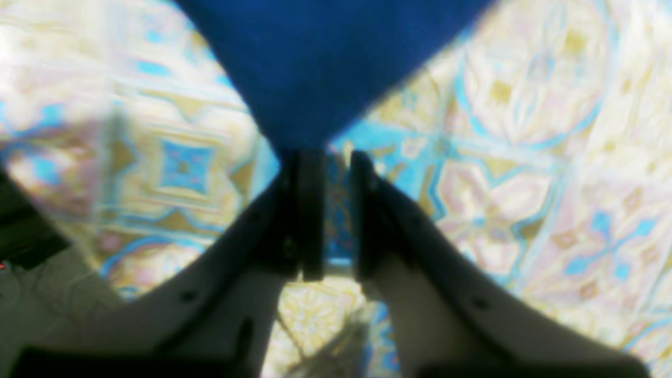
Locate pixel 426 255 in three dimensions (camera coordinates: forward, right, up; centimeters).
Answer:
(7.0, 2.1, -1.5)

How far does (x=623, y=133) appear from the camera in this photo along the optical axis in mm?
176

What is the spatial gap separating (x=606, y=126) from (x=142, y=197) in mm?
268

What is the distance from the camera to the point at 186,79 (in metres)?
0.16

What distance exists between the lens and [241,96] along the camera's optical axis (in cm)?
16.1

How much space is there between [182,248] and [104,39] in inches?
4.70

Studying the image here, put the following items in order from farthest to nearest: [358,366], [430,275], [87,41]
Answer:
[358,366]
[87,41]
[430,275]

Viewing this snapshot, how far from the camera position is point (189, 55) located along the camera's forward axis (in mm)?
157

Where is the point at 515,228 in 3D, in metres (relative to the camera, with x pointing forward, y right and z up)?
(0.190, 0.111, -0.025)

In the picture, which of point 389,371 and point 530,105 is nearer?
point 530,105

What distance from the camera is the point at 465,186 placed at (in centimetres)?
18.2

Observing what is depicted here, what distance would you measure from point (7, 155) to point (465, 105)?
10.02 inches

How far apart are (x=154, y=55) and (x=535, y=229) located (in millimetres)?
239

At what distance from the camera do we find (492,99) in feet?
0.55

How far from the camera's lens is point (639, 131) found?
0.18 metres

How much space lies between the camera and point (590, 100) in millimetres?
170

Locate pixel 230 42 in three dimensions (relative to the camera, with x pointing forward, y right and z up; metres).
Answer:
(0.154, -0.053, 0.074)

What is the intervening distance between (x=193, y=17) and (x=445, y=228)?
0.18 meters

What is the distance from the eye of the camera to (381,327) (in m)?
0.20

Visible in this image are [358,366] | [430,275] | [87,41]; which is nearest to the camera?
[430,275]

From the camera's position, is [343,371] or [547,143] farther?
[343,371]

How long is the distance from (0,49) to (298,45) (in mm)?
155

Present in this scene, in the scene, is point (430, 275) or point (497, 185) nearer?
point (430, 275)
